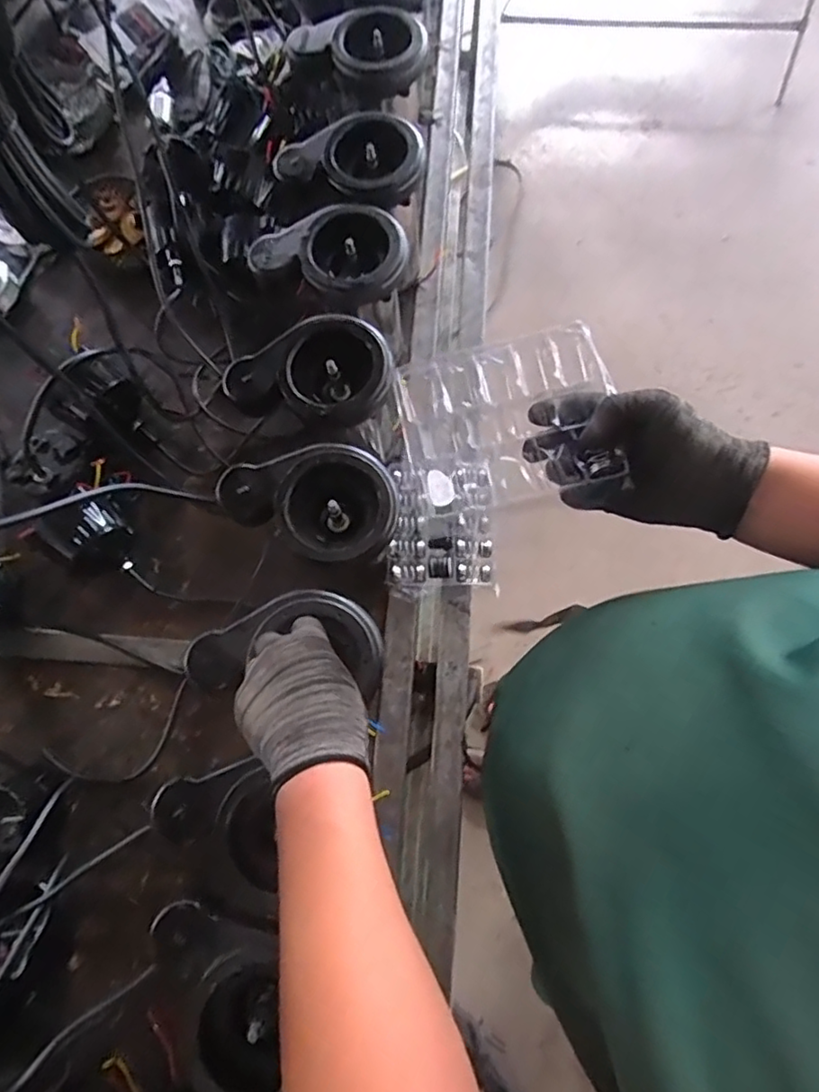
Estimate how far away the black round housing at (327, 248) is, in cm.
67.4
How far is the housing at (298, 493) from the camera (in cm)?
59.5
